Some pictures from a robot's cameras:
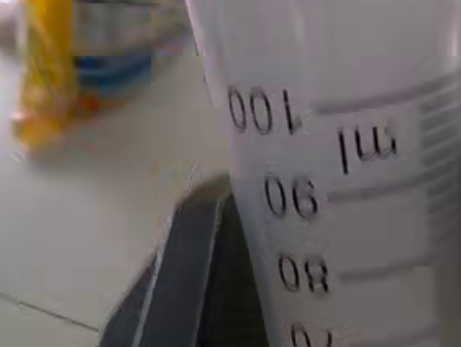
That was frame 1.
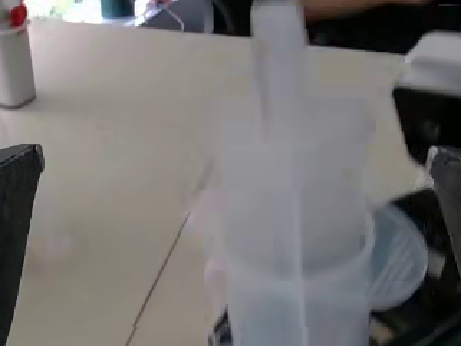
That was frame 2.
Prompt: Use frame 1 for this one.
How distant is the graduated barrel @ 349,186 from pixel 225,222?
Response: 1.7 centimetres

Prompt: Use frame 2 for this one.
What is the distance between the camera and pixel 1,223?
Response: 7.9 centimetres

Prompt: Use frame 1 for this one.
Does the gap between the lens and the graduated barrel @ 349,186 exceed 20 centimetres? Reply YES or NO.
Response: NO

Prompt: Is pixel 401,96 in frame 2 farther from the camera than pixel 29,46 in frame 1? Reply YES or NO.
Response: NO

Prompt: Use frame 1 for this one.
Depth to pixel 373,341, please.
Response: 8.1 centimetres

